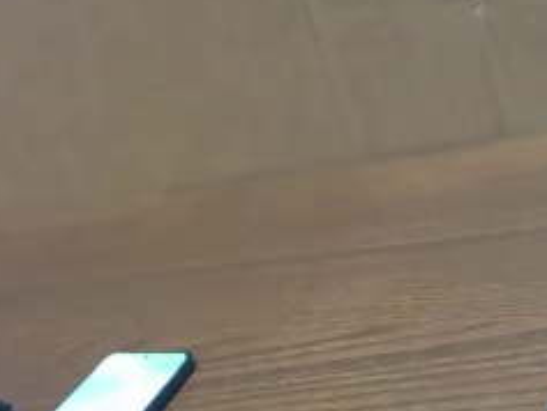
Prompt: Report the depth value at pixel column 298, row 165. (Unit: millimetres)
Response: 742 millimetres

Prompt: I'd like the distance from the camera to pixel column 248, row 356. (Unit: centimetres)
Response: 48.0 centimetres

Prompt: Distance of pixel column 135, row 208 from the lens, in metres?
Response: 0.814 metres

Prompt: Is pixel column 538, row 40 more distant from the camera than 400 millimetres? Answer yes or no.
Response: yes

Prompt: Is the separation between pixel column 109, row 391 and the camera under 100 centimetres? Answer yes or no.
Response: yes

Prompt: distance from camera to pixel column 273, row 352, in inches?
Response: 18.6 inches

